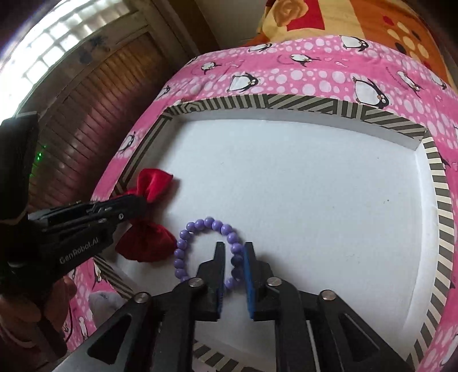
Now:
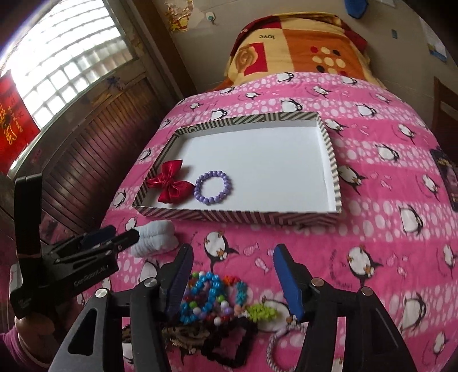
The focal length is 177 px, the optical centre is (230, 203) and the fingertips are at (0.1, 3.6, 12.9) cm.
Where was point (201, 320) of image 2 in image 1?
out of view
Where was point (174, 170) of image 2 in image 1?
[155, 190]
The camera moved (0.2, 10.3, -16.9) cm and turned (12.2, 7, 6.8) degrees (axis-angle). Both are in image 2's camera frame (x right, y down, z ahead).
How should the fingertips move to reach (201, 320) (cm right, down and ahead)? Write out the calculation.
Match in image 1: out of view, so can't triangulate
Estimated depth ≈ 16.9 cm
Right of the camera ≈ -3.3 cm
Down from the camera ≈ 13.5 cm
From the fingertips = (right, down, depth) − fingertips = (-3.3, 13.5, 16.9) − (0.1, 3.6, 12.9) = (-3.4, 9.9, 4.0) cm
If I closed now, would that point be between the fingertips? no
